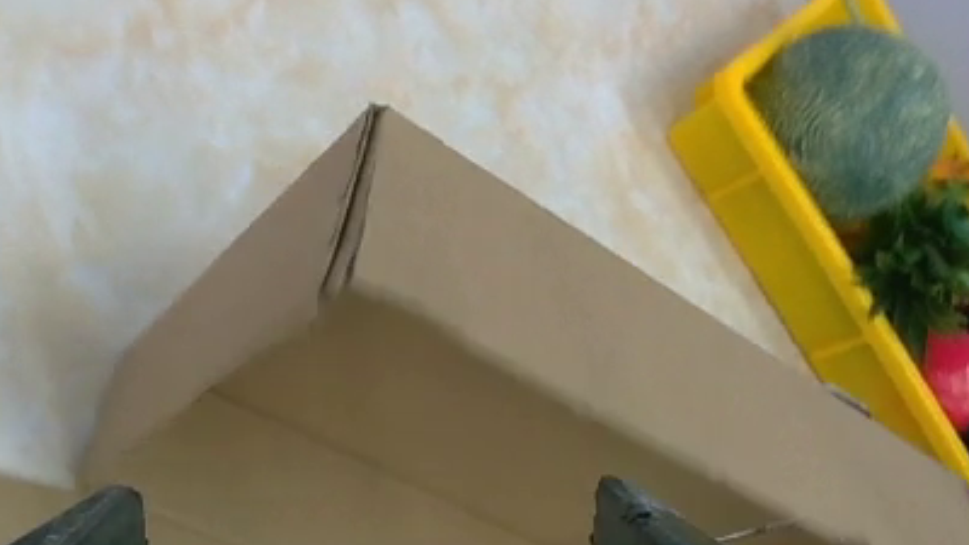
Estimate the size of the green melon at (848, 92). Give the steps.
Real span ≈ 11.0 cm
Edge pixels: (810, 35), (912, 188)
Span in the image = √((912 − 810)² + (188 − 35)²) = 184 px
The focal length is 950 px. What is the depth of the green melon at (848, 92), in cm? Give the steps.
Depth = focal length × real span / span in the image = 950 × 11.0 / 184 = 56.8 cm
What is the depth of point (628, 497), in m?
0.134
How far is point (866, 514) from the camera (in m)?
0.289
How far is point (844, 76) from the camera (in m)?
0.544
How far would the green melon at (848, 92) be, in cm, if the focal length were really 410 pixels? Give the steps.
Depth = focal length × real span / span in the image = 410 × 11.0 / 184 = 24.5 cm
